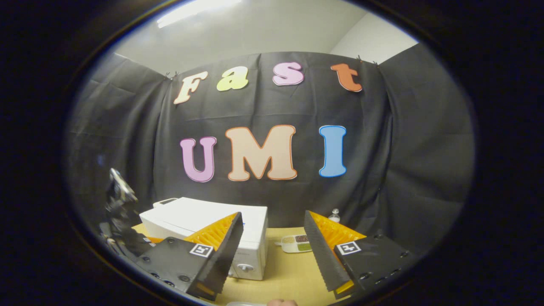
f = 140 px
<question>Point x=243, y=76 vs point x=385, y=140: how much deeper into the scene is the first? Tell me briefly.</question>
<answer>13.3 cm behind.</answer>
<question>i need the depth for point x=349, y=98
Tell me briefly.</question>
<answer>Around 64.4 cm.</answer>
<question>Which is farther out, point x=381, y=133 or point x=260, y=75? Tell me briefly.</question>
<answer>It would be point x=260, y=75.</answer>
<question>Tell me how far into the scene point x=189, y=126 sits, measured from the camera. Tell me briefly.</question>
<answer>Approximately 75.2 cm.</answer>
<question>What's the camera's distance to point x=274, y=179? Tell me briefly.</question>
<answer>About 70.1 cm from the camera.</answer>
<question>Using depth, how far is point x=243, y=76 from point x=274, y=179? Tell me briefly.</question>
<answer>75.4 cm</answer>
